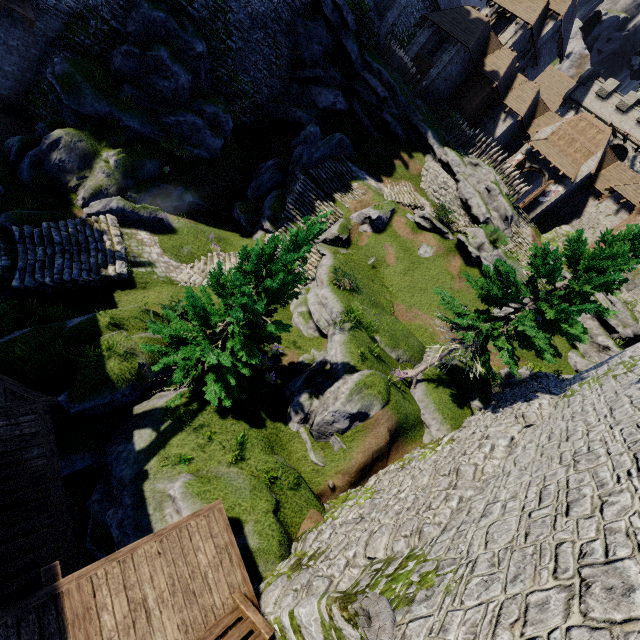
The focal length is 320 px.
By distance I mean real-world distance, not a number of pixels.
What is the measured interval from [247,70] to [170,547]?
30.6m

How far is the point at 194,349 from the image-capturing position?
1076 cm

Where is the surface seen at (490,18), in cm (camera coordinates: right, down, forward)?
(1667, -2947, 3128)

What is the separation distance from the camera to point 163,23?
1925 cm

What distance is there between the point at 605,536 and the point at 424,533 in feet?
12.1

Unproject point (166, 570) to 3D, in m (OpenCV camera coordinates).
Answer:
(-3.10, 5.06, 6.46)

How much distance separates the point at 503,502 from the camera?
609 centimetres

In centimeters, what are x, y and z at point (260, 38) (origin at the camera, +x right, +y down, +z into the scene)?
(-447, -2115, 2405)

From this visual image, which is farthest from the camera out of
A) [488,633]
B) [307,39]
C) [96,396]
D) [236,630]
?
[307,39]

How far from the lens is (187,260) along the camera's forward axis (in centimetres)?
1780

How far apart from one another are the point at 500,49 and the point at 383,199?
2322cm

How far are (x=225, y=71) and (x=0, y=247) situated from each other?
783 inches

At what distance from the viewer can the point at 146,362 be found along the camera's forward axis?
38.0ft

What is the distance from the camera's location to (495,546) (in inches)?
188

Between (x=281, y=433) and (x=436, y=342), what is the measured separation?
11565 millimetres

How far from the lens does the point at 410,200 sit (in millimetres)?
26906

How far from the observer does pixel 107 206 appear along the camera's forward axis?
629 inches

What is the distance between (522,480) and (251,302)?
24.8 ft

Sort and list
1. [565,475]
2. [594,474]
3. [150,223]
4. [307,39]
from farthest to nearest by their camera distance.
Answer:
[307,39], [150,223], [565,475], [594,474]

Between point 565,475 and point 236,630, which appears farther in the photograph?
point 236,630

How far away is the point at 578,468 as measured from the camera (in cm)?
565

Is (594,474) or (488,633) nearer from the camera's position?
(488,633)

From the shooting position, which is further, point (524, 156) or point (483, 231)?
point (524, 156)
